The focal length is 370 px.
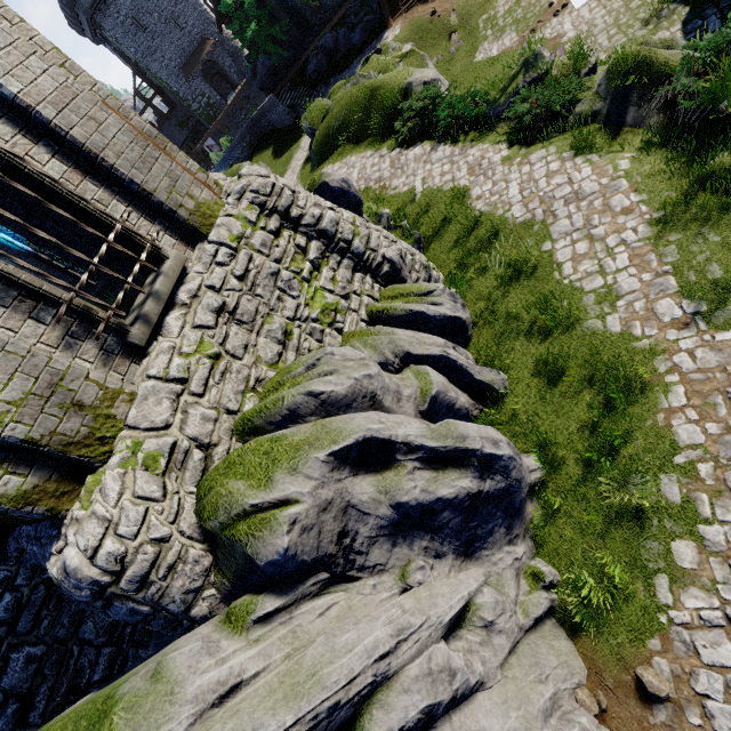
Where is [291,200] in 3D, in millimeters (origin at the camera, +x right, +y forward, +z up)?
(-1425, 7070, 3193)

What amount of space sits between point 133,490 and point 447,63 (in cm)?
2612

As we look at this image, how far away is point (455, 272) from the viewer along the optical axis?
30.9 ft

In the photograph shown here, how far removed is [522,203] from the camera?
8.91 meters

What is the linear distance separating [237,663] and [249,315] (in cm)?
442

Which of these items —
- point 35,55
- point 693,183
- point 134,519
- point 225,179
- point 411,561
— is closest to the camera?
point 134,519

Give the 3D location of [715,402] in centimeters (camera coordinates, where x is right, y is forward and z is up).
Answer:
(480, 502, -51)

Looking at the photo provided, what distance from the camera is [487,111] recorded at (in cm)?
1177

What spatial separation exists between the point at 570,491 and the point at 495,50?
845 inches

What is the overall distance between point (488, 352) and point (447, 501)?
12.3 feet

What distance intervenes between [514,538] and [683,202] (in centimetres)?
656

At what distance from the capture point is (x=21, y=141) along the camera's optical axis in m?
4.61

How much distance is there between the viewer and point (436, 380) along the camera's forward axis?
6270 millimetres

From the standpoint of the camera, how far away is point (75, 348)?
14.5 feet

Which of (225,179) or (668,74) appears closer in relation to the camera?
(668,74)

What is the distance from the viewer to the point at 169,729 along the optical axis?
9.45 ft

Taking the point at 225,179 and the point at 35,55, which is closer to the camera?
the point at 35,55

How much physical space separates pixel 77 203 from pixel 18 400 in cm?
274

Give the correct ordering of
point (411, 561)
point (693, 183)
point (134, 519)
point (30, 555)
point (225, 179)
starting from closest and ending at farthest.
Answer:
point (134, 519) < point (411, 561) < point (30, 555) < point (693, 183) < point (225, 179)

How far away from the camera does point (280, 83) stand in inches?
1299

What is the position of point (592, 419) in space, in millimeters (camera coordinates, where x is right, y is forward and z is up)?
(3632, 5855, -869)

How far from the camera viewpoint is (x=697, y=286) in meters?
5.77

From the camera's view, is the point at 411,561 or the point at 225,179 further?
the point at 225,179
